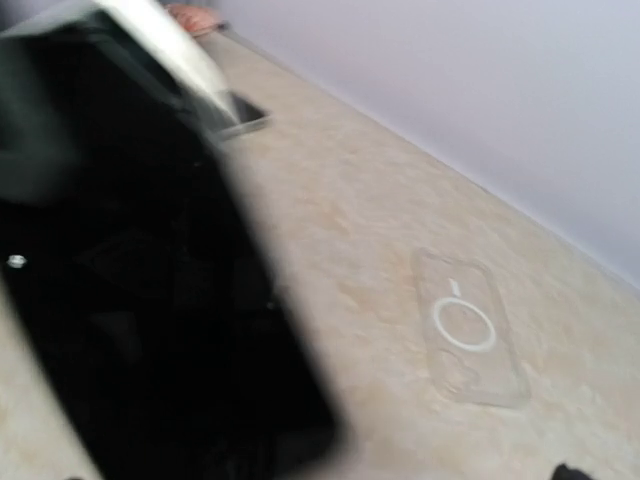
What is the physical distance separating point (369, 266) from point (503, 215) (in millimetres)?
216

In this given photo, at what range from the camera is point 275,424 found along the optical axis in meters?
0.283

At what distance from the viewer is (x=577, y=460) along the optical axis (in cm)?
31.4

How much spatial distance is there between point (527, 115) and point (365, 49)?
228mm

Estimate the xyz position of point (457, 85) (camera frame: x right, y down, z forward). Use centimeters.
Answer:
(17.2, -18.7, 58.9)

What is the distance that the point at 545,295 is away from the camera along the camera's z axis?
0.452m

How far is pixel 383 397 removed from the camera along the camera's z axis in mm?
318

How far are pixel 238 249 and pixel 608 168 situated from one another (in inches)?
16.28

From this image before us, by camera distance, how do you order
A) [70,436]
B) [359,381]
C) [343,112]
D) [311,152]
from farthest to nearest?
[343,112] → [311,152] → [359,381] → [70,436]

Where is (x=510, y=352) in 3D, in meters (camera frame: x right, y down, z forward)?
(0.153, 0.088, 0.381)

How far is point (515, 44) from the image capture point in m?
0.529

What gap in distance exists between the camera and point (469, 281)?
43.6cm

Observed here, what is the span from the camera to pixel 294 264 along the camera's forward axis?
0.392 m

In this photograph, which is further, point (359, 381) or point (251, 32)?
point (251, 32)

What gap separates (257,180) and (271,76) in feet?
0.842

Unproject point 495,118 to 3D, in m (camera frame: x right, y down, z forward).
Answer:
(0.214, -0.144, 0.577)

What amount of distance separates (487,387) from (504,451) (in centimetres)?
5.1

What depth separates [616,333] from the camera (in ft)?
1.440

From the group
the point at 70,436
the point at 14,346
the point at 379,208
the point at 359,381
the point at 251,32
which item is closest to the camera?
the point at 70,436

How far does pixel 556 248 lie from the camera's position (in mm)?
527

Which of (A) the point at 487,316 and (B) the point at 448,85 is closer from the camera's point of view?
(A) the point at 487,316

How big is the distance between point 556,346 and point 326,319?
7.97 inches

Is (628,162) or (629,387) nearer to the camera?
(629,387)
